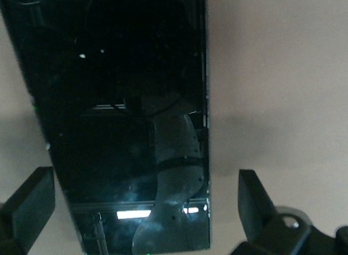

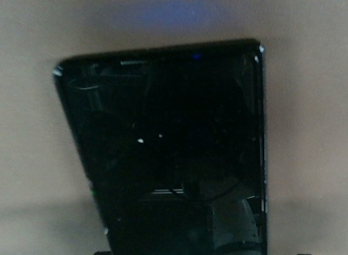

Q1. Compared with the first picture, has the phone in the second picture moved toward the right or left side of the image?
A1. right

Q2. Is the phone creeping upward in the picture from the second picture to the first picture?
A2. yes

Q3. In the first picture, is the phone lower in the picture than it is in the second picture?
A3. no

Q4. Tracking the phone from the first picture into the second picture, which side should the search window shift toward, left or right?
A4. right

